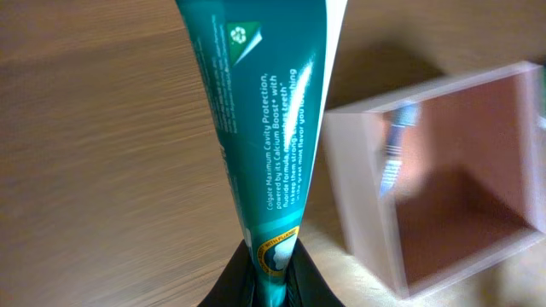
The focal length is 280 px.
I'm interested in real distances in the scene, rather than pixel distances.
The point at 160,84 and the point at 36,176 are 13.8 centimetres apart.
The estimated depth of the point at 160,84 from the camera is 26.6 centimetres.
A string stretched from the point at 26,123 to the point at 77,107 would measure 4.2 centimetres.
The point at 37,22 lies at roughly 23.3 centimetres from the camera.
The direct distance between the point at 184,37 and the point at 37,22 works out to 11.9 centimetres.
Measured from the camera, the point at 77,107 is 24.9 centimetres away.
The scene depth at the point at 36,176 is 24.8 centimetres.
